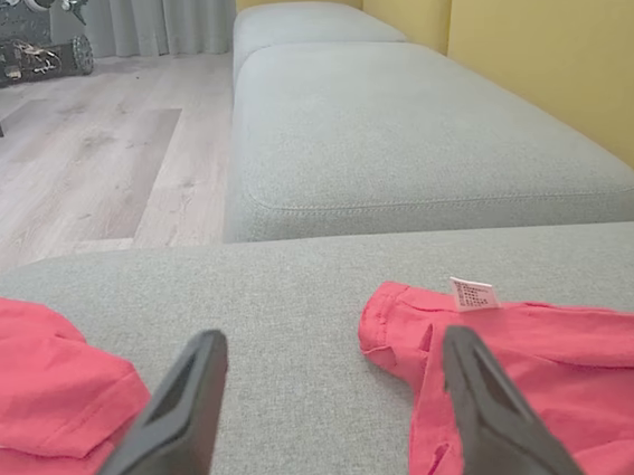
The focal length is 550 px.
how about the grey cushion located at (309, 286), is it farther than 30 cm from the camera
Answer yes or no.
yes
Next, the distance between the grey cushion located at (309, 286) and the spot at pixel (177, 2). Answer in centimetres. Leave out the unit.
357.6
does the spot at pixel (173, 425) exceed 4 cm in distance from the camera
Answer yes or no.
yes
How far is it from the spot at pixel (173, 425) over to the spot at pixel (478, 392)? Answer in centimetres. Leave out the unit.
4.7
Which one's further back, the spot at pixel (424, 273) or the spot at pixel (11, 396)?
spot at pixel (424, 273)
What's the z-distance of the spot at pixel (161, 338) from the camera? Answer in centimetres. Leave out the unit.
35.9
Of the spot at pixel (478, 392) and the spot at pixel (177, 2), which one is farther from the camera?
spot at pixel (177, 2)
